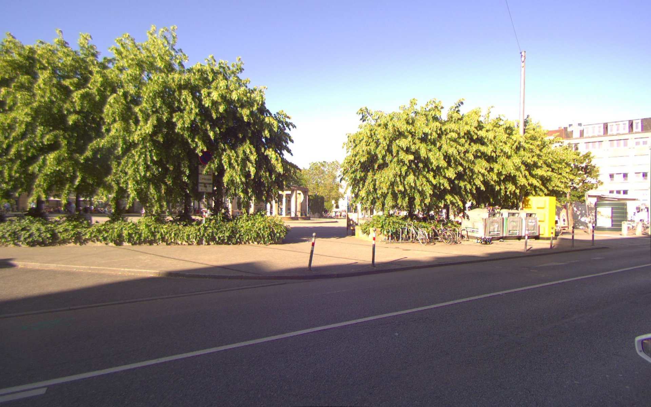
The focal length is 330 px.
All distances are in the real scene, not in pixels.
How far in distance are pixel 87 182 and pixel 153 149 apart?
328cm

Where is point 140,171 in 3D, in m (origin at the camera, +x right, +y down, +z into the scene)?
(-6.44, -1.15, 11.45)

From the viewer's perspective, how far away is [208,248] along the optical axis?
459 inches

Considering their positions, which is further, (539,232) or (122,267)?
(539,232)

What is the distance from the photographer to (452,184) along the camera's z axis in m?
18.2

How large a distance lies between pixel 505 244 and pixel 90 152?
17047 millimetres

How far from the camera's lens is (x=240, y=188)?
45.9 ft

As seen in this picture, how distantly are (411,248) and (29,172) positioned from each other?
568 inches

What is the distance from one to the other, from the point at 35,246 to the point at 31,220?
151 cm

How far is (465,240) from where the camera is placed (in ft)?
52.5

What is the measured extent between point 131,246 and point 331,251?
7.02 meters

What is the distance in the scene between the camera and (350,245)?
1366 centimetres

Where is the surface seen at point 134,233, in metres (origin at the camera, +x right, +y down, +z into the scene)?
(-7.36, 1.00, 12.69)

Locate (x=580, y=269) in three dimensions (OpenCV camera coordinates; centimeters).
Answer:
(680, 164, 900)

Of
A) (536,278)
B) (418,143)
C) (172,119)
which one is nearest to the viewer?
(536,278)

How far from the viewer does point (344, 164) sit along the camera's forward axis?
17.7 metres

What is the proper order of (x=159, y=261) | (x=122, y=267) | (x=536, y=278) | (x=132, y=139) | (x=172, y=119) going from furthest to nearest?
1. (x=172, y=119)
2. (x=132, y=139)
3. (x=159, y=261)
4. (x=122, y=267)
5. (x=536, y=278)

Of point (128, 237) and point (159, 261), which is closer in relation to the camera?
point (159, 261)

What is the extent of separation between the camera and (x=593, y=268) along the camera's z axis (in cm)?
915

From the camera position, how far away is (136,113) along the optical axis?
36.5ft

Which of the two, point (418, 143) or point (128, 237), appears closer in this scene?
point (128, 237)

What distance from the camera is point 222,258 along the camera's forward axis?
9.92m

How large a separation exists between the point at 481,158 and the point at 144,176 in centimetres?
1598
